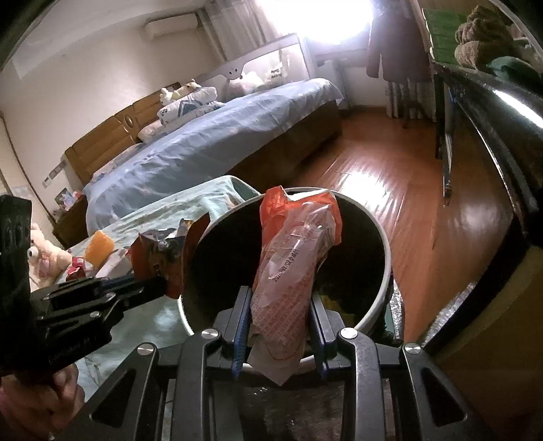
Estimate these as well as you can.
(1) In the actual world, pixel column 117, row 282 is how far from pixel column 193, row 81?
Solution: ~216.1 cm
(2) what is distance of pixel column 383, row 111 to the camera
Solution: ~199.9 cm
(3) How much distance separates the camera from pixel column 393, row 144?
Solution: ~136.7 cm
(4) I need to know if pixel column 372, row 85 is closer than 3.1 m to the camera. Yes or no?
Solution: Yes
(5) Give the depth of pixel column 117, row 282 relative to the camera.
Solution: ~13.4 cm
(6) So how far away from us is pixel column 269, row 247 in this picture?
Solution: ~11.4 cm
